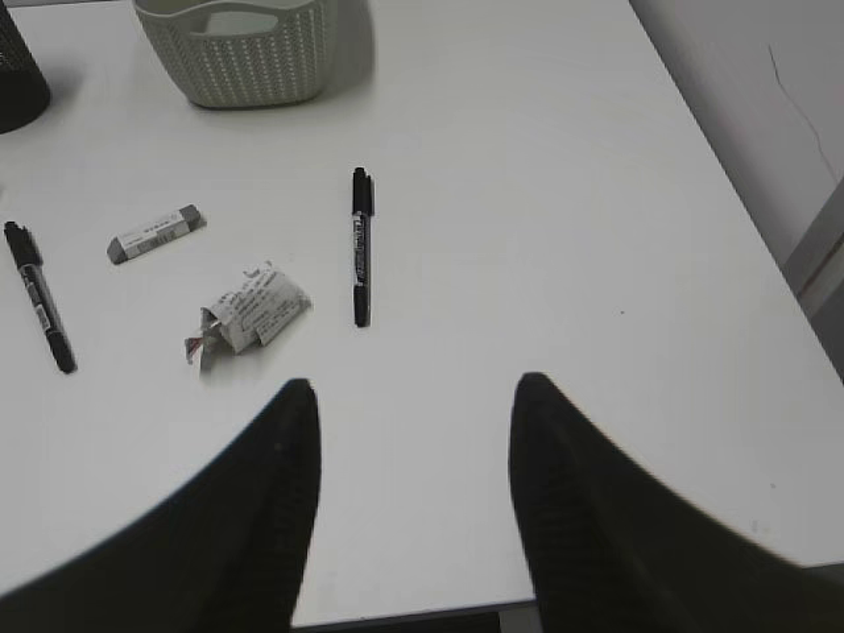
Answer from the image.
Prompt: Homework: given the wrist camera view, must the robot's hand move up or down to point directly at the basket seen at x=232, y=53? Answer in a sentence.
Response: For pointing at the basket seen at x=232, y=53, the required shift in the wrist image is up.

Prompt: Along the approach axis only, how far from the fingertips to the paper seen at x=251, y=313 in cm? Answer in a sentence.
Response: For the fingertips to be even with the paper seen at x=251, y=313, the arm must advance 23.9 centimetres.

Prompt: What lateral offset separates the black pen seen at x=28, y=257 from the gripper's fingertips in cm? Answer in a sentence.
Response: The left-right offset of the black pen seen at x=28, y=257 with respect to the end effector is 25.2 centimetres to the left.

Prompt: Would the gripper still be short of the basket seen at x=232, y=53 after advancing 81 centimetres in the direction it points? Write 1 for yes and 0 for no.
Response: 0

Prompt: Should the hand be moved left or right to match up with the basket seen at x=232, y=53? Answer in a sentence.
Response: The basket seen at x=232, y=53 is positioned to the gripper's left.

Prompt: In the approach direction, what's the distance between the fingertips and the black pen seen at x=28, y=257 in cm? Answer in a sentence.
Response: The black pen seen at x=28, y=257 lies ahead of the gripper tips, along the gripper axis, by 31.0 centimetres.

Prompt: My fingers vs the paper seen at x=251, y=313: how far apart, left to right in cm? Answer in a sentence.
Response: I need to move sideways to line up with the paper seen at x=251, y=313, and the move is 9.2 centimetres to the left.

